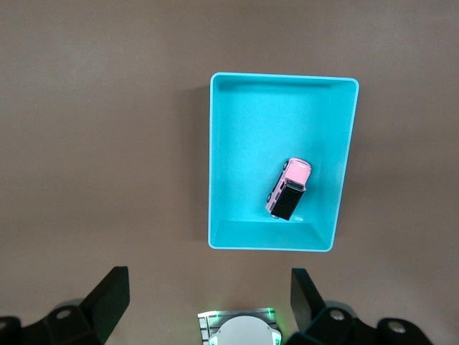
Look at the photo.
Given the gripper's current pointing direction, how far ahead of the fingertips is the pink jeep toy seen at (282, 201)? Around 38.8 cm.
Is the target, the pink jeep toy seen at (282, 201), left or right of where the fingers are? Right.
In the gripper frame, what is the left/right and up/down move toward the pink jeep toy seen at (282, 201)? 11.8 cm to the right; 4.1 cm down.
